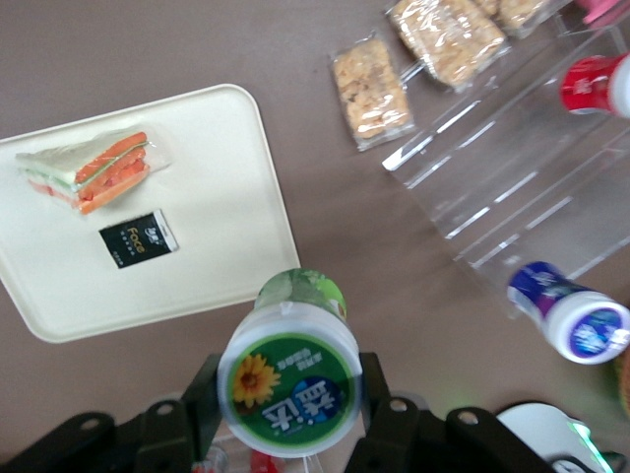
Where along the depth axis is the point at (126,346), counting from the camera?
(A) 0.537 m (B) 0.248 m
A

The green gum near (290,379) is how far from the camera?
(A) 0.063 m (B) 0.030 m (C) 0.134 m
C

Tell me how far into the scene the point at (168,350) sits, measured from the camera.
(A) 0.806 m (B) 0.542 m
B

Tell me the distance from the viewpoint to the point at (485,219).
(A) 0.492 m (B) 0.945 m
A

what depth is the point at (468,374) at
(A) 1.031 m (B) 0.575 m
B

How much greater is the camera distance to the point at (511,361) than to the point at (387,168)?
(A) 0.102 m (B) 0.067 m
A

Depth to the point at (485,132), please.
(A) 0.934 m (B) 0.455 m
B

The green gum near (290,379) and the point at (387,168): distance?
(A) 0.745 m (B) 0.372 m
B

